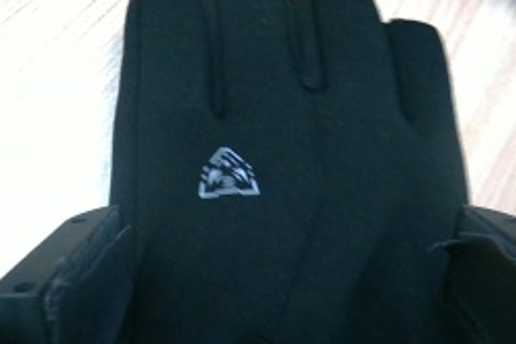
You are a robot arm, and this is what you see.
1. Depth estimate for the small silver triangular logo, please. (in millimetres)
132
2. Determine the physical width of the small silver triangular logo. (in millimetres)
15
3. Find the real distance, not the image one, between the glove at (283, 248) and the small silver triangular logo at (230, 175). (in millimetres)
28
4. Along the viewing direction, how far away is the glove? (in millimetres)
123
